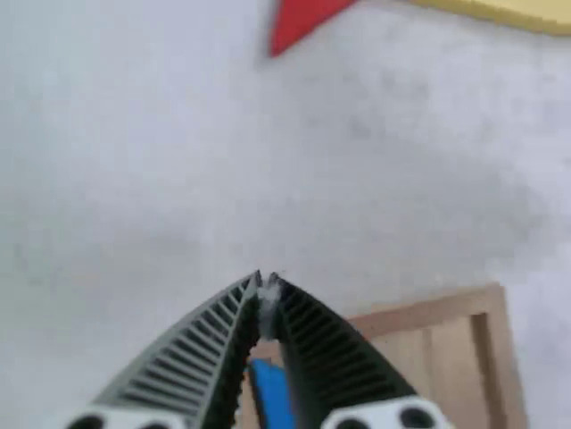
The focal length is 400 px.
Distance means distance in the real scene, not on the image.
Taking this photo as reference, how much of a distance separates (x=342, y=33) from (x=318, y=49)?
0.041 feet

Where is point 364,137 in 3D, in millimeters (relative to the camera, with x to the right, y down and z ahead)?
(35, -34, 176)

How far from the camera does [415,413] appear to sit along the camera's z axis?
74mm

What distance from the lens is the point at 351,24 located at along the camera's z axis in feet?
0.572

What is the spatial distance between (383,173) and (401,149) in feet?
0.043

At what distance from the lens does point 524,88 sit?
0.579 feet

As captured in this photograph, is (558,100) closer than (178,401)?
No

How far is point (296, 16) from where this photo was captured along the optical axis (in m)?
0.170

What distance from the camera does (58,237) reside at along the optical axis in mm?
173

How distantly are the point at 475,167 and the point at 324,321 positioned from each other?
11.3 centimetres

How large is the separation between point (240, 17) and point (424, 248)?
0.128 meters

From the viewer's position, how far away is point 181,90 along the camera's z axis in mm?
173

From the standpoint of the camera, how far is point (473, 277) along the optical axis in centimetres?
17.8

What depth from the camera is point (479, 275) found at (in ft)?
0.583

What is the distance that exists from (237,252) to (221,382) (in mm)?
90

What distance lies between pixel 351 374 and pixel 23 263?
0.501ft

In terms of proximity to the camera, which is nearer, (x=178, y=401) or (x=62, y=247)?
(x=178, y=401)

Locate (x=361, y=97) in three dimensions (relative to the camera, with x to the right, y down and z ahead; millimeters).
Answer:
(33, -51, 175)

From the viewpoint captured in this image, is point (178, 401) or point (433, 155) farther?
point (433, 155)

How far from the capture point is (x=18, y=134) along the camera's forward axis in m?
0.172

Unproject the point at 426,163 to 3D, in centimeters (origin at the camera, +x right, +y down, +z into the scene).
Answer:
(6.2, -2.3, 17.6)
